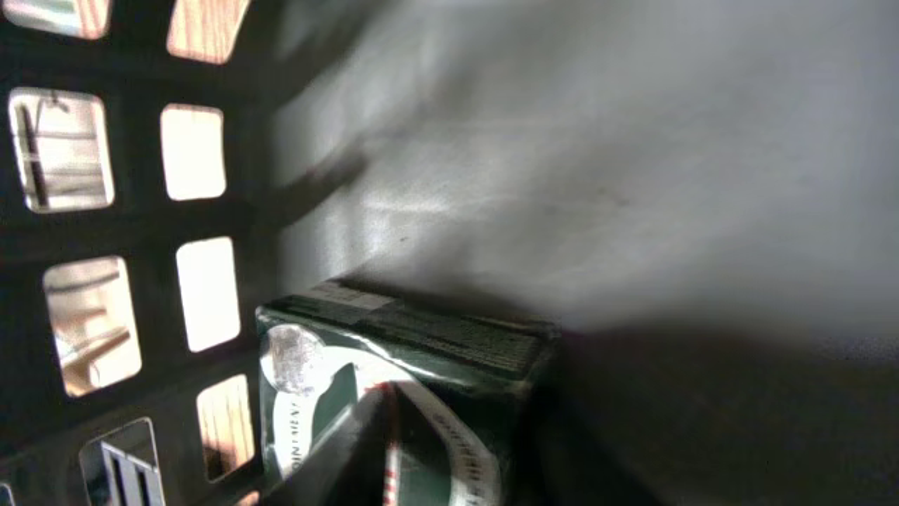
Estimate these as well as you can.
Query: The green packet at 454,364: lateral and vertical shift needed to align the TCP? Give it in centimetres. Number only. Count right and up as positive.
Result: (+0.1, +1.8)
Query: Guess how far the green packet at 454,364 is from the lens. Give it in centimetres. Number only.
Result: 8.3
